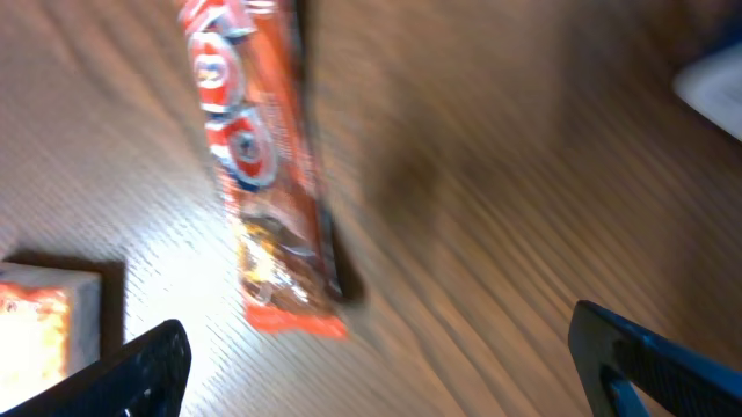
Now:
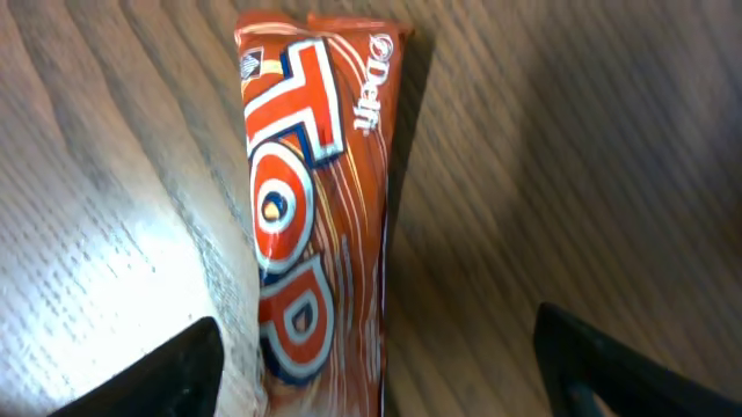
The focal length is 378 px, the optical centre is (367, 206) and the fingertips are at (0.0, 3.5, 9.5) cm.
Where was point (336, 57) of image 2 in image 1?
out of view
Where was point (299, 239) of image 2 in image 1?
[232, 94]
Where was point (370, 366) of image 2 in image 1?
[309, 186]
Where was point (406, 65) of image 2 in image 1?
out of view
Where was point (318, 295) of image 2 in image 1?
[258, 134]
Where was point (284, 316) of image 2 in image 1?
[233, 143]
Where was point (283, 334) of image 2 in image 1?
[235, 154]
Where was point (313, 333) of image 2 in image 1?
[257, 158]
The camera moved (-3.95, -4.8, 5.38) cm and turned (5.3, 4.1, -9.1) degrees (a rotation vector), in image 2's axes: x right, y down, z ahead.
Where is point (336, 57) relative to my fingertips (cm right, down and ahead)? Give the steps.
In image 1: out of view, so can't triangulate
Estimated depth: about 9.9 cm
Right of the camera = (x - centre x) * depth / focal length = (336 - 367) * 9.9 / 378 = -0.8 cm
Down from the camera = (y - centre y) * depth / focal length = (57 - 206) * 9.9 / 378 = -3.9 cm
Offset = (right, down, depth) - fingertips = (-0.8, -3.9, 9.9) - (0.0, 3.5, 9.5) = (-0.8, -7.4, 0.4) cm
Between the fingers? no
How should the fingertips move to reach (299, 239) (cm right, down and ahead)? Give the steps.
In image 1: (232, 94)
Lens distortion: small
Corrected for the turn = (232, 94) rotated by (-5.3, -4.1, 9.1) degrees = (222, 107)
Parallax in y = 107 - 239 = -132 px
Pixels from centre = 107 - 206 = -99 px
Depth = (focal length * move down - pixels from centre * move ahead) / parallax = (378 * (-4.8) - (-99) * 5.38) / (-132) = (-1814.4 - (-532.62)) / (-132) = -1281.78 / (-132) = 9.7 cm
Right of the camera = (x - centre x) * depth / focal length = (299 - 367) * 9.7 / 378 = -1.7 cm
Down from the camera = (y - centre y) * depth / focal length = (239 - 206) * 9.7 / 378 = 0.8 cm
Offset = (right, down, depth) - fingertips = (-1.7, 0.8, 9.7) - (0.0, 3.5, 9.5) = (-1.7, -2.7, 0.2) cm
Between the fingers? no
